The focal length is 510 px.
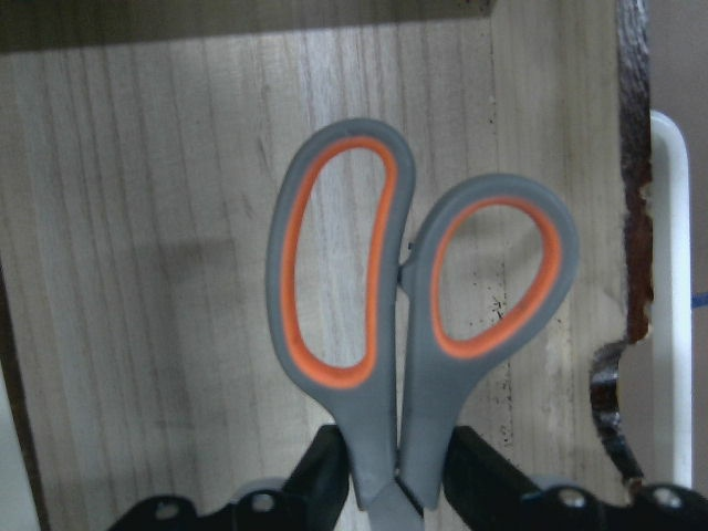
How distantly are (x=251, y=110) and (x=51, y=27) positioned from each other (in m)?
0.077

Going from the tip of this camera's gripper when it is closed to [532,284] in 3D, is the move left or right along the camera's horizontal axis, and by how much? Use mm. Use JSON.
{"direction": "right", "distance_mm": 35}

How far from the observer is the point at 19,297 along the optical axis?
200mm

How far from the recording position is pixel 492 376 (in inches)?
8.49

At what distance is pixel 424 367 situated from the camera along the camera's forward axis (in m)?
0.129

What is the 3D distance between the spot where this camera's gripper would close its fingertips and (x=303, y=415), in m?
0.062

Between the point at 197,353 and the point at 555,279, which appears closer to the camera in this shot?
the point at 555,279

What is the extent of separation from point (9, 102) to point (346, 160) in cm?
12.7

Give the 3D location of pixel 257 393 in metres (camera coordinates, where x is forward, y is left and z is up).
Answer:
(0.211, 0.041, -0.052)

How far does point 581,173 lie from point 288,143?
0.106m

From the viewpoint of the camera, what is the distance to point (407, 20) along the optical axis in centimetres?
19.5

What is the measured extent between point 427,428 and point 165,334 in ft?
0.394

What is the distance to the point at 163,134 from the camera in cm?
19.6

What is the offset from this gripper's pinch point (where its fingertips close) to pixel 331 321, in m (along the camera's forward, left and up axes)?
(0.048, 0.022, 0.035)

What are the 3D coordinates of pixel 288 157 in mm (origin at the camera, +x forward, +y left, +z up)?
(200, 27, 42)

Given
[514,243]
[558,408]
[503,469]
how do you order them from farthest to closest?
1. [514,243]
2. [558,408]
3. [503,469]

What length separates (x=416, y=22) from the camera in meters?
0.196

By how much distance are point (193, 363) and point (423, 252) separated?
0.124 m

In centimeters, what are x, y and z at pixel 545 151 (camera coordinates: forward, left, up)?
(17.5, -6.4, 3.9)

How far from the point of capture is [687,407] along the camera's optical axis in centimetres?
18.4

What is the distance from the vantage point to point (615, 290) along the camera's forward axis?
147mm

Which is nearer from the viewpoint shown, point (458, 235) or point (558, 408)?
point (558, 408)

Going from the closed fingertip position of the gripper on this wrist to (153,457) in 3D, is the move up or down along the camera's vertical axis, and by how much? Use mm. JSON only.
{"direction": "down", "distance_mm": 21}

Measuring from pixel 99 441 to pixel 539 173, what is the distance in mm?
200

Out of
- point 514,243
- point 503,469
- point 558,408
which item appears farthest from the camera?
point 514,243

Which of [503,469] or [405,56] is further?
[405,56]

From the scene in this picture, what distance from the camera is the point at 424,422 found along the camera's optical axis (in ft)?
0.435
